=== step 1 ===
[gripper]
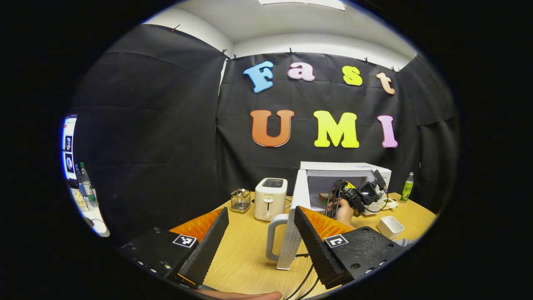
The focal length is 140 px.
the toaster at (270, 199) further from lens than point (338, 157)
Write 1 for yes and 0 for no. 0
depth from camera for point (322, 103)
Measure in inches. 32.5
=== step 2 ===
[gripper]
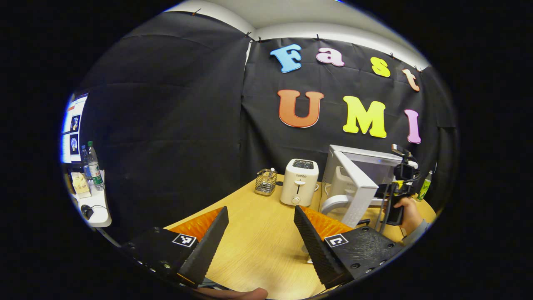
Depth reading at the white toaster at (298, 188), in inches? 16.7
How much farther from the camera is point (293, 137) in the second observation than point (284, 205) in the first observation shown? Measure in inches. 14.3
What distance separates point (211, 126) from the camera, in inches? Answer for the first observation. 34.2
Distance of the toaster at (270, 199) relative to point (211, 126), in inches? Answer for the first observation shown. 27.6
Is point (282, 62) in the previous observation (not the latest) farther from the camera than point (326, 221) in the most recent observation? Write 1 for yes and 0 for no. 1
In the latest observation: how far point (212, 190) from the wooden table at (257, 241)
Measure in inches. 24.3
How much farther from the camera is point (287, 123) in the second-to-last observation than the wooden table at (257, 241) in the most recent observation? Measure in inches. 23.6
